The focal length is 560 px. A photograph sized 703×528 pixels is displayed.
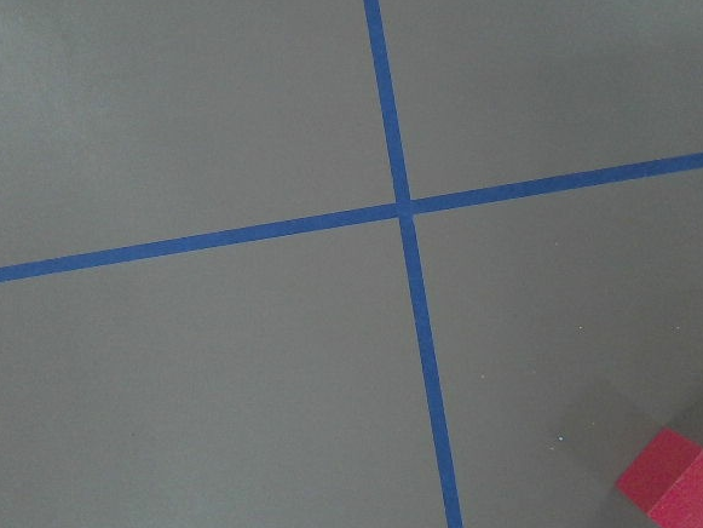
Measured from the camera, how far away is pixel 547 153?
1.188 ft

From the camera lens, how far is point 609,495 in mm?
357

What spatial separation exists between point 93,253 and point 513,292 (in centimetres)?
27.8

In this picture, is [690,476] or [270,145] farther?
[270,145]

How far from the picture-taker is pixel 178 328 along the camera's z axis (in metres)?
0.374

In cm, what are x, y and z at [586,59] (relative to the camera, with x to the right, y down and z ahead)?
(15.2, -13.2, 36.1)

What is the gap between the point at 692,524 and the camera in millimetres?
303

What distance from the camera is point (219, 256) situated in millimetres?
373

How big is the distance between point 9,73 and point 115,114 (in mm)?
79

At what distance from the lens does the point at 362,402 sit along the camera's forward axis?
0.367 meters

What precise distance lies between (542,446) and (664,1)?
0.298 meters

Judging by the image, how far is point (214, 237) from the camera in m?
0.372

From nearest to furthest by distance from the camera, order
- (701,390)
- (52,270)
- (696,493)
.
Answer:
(696,493) → (701,390) → (52,270)

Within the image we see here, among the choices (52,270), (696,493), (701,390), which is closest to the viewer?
(696,493)

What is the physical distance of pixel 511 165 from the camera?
0.363 meters

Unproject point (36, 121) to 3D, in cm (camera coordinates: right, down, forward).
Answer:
(-21.1, -9.5, 38.0)

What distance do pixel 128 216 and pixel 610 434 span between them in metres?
0.345

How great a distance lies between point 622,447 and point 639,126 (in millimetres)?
207

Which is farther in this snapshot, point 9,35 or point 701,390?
point 9,35

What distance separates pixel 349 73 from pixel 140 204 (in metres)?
0.162

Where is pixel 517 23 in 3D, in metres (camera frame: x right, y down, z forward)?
(0.108, -0.156, 0.364)

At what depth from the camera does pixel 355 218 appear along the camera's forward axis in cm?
36.9
